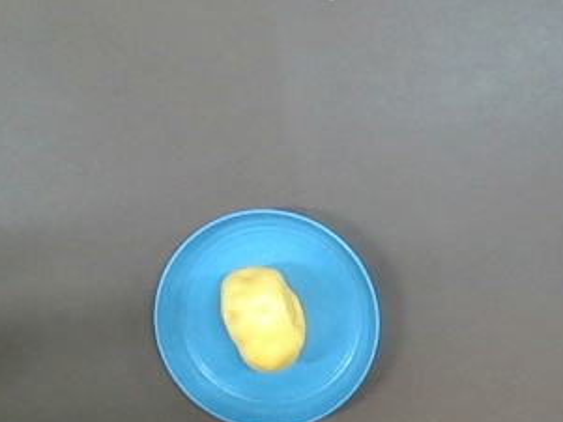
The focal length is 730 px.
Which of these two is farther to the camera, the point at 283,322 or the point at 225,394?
the point at 225,394

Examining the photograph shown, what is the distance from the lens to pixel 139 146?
0.66 m

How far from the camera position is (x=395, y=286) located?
2.075 ft

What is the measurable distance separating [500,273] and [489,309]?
3.3 cm

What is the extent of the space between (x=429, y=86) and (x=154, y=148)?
24.4 cm

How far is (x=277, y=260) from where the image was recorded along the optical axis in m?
0.64

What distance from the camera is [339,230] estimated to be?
637 millimetres

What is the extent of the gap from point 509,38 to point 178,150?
300 millimetres

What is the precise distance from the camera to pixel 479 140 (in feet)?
2.00

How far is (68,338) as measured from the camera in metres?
0.69

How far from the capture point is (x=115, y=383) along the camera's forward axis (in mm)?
683

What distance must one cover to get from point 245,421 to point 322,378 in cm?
7.9

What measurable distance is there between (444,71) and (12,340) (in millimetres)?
459

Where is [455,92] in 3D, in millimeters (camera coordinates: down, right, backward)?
(-101, 148, -611)

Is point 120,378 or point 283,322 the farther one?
point 120,378

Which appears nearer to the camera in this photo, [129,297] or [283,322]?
[283,322]

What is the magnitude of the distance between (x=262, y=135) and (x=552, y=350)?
0.32 m

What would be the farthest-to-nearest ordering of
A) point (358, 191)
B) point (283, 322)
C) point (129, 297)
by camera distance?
point (129, 297), point (358, 191), point (283, 322)

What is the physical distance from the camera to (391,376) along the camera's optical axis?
2.095ft

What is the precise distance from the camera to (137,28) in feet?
2.14

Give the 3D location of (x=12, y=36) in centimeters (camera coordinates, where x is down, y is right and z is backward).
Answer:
(-14.9, -22.8, -67.2)

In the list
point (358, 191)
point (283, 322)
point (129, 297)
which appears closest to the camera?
point (283, 322)

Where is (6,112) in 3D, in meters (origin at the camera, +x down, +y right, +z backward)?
(-0.084, -0.237, -0.679)
